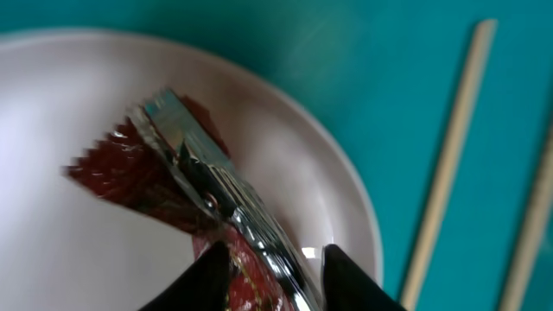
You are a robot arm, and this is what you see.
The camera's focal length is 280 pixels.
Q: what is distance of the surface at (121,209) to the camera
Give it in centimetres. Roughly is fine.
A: 12 cm.
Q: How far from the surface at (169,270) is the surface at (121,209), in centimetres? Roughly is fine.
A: 4 cm.
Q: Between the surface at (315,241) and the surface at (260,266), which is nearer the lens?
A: The surface at (260,266).
